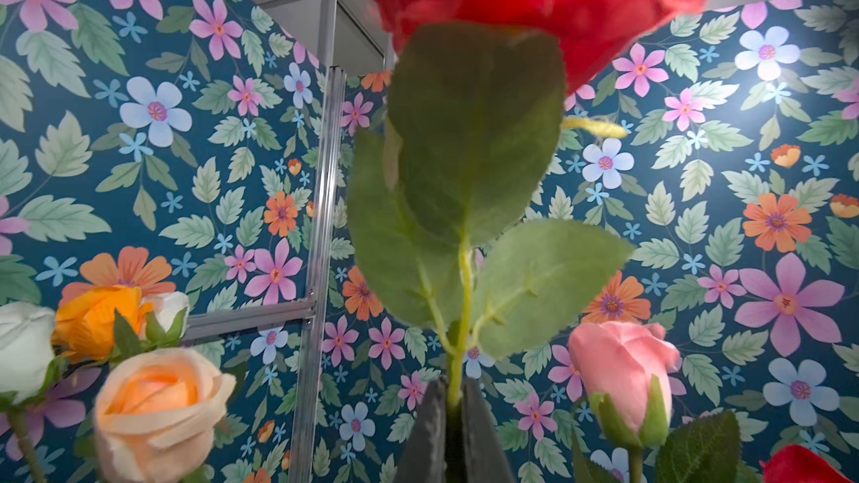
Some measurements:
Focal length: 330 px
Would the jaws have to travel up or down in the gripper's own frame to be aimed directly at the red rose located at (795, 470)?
Shift down.

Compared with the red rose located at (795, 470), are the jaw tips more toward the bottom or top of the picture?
The jaw tips are nearer the top of the picture than the red rose located at (795, 470).

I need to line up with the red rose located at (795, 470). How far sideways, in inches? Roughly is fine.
About 9 in right, I think.

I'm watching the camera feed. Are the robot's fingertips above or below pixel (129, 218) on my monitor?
The robot's fingertips appear below pixel (129, 218) in the picture.

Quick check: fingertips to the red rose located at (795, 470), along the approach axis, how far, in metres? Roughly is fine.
About 0.05 m along the axis.

